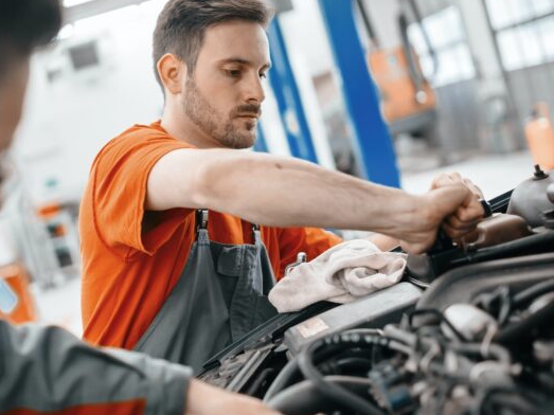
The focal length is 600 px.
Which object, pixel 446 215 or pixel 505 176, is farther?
pixel 505 176

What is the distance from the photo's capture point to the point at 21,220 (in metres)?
8.30

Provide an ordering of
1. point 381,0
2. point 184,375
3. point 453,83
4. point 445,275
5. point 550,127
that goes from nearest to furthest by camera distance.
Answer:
point 184,375
point 445,275
point 550,127
point 453,83
point 381,0

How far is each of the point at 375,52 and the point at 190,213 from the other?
8005 mm

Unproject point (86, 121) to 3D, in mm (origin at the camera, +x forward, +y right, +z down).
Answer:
(10206, -3357, -1525)

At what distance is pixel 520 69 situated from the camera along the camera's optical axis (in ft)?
26.2

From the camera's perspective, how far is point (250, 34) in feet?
5.49

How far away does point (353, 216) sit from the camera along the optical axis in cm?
120

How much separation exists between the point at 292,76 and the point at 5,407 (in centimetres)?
483

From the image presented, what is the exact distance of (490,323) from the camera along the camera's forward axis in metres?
0.83

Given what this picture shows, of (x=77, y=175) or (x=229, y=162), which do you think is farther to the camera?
(x=77, y=175)

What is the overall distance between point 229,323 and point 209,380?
1.02 ft

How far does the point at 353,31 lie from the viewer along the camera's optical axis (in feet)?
13.9

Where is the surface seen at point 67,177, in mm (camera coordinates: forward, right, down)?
(10062, -3659, -530)

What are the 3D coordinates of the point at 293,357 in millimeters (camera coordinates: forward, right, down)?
(1074, 26, 264)

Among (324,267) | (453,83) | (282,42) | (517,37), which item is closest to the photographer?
(324,267)

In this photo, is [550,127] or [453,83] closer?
[550,127]

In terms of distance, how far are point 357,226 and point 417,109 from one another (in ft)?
26.8

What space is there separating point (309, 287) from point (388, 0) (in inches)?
422

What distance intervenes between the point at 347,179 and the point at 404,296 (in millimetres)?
249

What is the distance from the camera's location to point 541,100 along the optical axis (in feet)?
25.3

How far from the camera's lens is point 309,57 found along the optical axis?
37.2ft

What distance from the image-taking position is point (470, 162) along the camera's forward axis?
843cm
